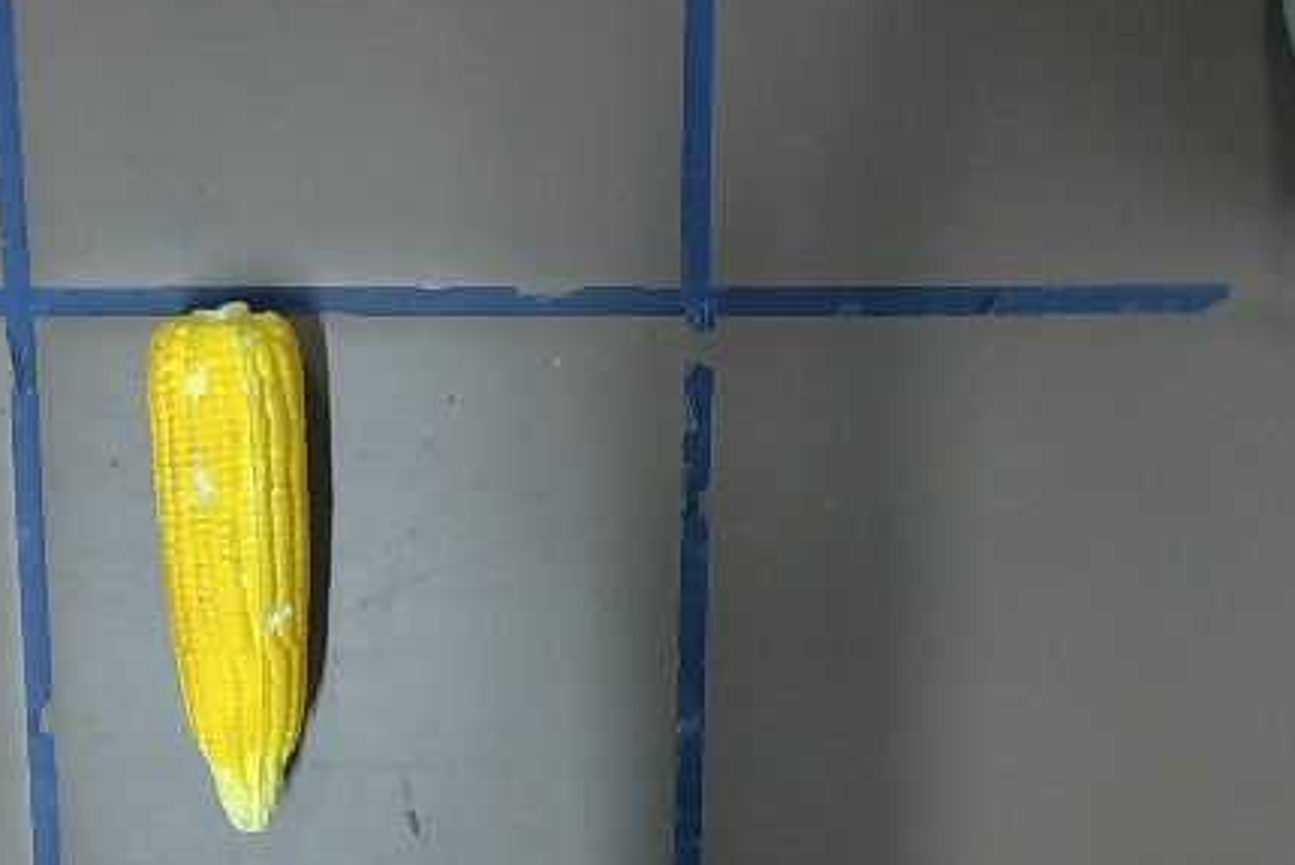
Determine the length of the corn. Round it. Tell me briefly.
6 inches or so.
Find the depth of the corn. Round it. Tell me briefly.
Maybe 15 inches.
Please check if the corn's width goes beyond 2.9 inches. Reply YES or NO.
NO
